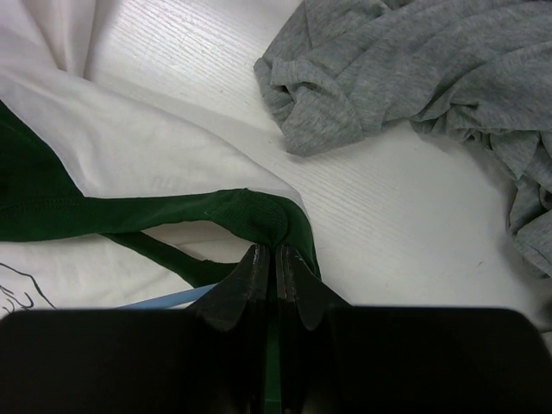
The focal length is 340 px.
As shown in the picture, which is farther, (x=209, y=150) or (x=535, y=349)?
(x=209, y=150)

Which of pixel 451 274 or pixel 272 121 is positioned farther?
pixel 451 274

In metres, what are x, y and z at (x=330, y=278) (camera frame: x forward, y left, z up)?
(0.273, -0.046, -0.058)

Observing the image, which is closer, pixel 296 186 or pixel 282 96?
pixel 282 96

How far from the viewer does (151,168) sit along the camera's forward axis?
8.84 inches

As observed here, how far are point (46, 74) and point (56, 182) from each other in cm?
6.9

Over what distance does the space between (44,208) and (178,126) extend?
3.68 inches

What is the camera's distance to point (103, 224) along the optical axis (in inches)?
8.25

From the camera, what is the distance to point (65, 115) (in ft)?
0.702

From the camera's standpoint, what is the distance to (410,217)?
0.272 meters

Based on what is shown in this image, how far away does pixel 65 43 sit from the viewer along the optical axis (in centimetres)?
21.3

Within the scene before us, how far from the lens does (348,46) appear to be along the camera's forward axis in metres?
0.230

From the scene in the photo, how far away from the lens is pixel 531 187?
0.829ft

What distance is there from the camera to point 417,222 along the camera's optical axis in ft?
0.897

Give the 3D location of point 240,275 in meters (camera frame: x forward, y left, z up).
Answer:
(0.103, 0.010, -0.021)

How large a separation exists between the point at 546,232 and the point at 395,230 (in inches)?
4.02

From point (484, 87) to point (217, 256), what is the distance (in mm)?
200
